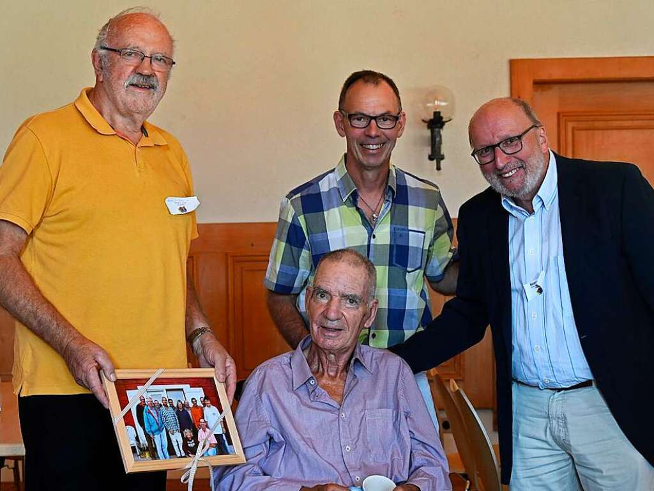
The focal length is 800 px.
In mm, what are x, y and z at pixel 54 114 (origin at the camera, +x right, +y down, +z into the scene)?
(-718, -346, 2107)

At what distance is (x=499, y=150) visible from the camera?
2398mm

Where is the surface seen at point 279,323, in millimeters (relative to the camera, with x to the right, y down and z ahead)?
(-162, 265, 2727)

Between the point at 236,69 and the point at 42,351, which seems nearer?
the point at 42,351

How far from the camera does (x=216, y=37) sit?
4.41 metres

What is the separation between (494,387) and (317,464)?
2.50 m

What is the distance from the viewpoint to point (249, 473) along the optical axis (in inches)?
85.9

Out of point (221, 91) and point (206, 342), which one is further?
point (221, 91)

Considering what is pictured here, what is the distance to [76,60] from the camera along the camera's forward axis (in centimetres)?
442

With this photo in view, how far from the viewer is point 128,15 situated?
7.13 ft

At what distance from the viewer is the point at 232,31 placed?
14.5ft

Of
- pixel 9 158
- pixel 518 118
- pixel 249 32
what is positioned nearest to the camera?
pixel 9 158

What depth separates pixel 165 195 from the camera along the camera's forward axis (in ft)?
7.31

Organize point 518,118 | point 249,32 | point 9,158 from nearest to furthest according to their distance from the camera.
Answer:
point 9,158, point 518,118, point 249,32

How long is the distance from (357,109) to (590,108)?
95.2 inches

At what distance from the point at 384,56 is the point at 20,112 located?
6.69ft

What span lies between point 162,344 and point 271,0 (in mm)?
2750

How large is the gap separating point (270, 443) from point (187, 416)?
327mm

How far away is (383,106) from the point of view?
105 inches

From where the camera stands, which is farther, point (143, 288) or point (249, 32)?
point (249, 32)

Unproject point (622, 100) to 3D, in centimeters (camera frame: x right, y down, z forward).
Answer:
(170, -83, 459)

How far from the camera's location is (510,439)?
2.48 metres

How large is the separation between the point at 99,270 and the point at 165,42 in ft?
2.10
